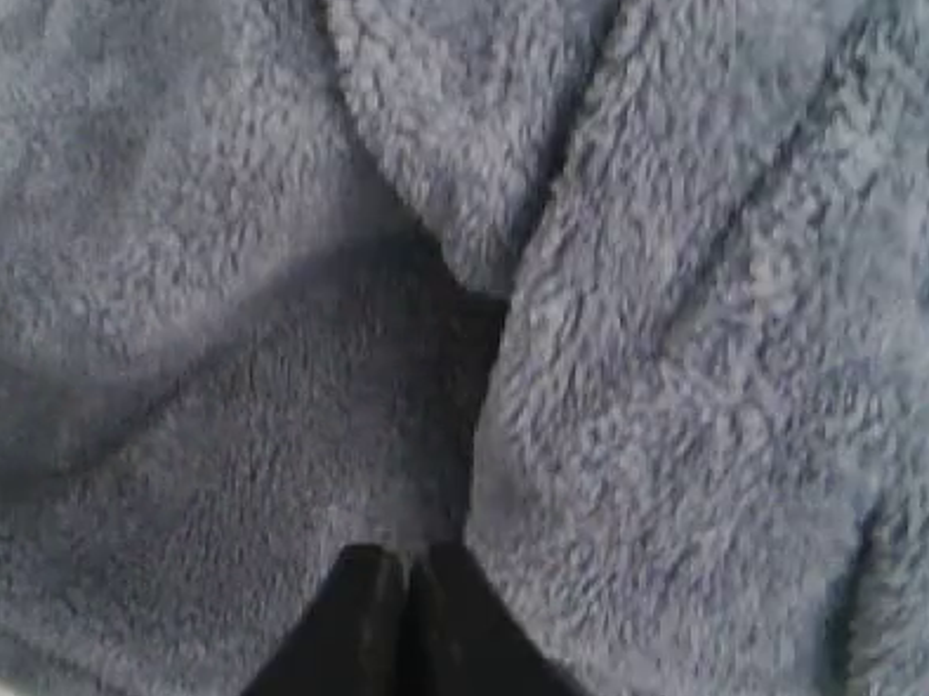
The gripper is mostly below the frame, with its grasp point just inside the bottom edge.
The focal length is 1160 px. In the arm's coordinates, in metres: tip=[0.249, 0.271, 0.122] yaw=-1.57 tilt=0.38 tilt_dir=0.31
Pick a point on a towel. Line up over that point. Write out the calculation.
Towel: pixel (581, 272)
Where the gripper would land: (452, 547)
Gap right in the picture ≈ 0.020 m
Gap up in the picture ≈ 0.048 m
Picture right, in the arm's axes = (cos(yaw), sin(yaw)) = (cos(-1.57), sin(-1.57)) = (0.001, -1.000)
Picture up, in the arm's axes = (-sin(yaw), cos(yaw)) = (1.000, 0.001)
Move = gap right · picture right + gap up · picture up = 0.020 · (0.001, -1.000) + 0.048 · (1.000, 0.001) = (0.048, -0.020) m
New position = tip + move = (0.249, 0.271) + (0.048, -0.020) = (0.297, 0.251) m
Length of the move = √(0.048² + (-0.020)²) = 0.052 m
Already lined up (within 0.02 m)? 0.052 ≥ 0.02, so no
